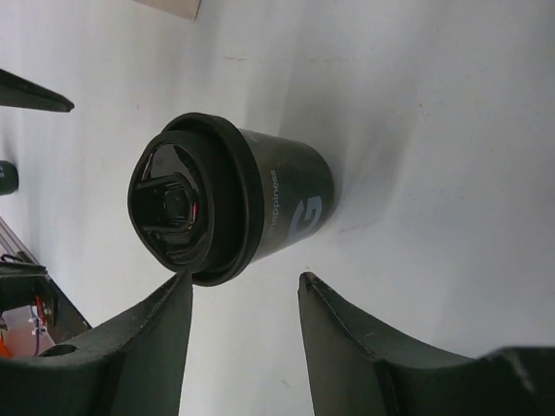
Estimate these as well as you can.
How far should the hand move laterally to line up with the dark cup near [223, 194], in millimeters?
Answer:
10 mm left
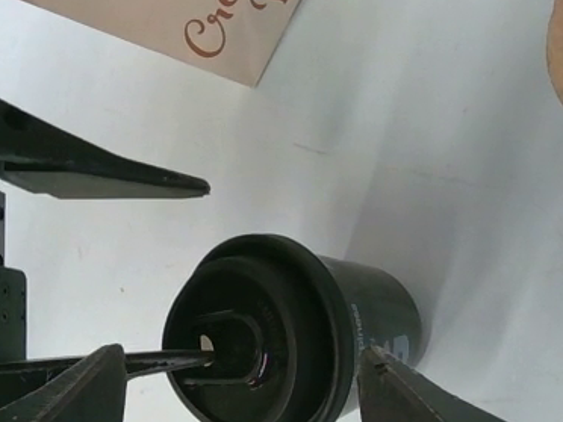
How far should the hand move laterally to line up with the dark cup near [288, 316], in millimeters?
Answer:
16 mm right
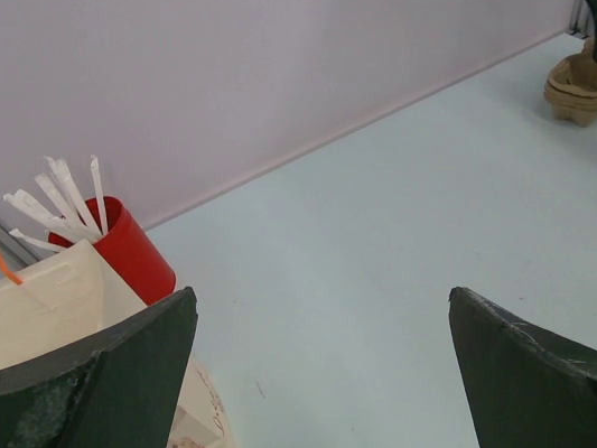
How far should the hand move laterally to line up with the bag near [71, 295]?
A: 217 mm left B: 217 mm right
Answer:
A
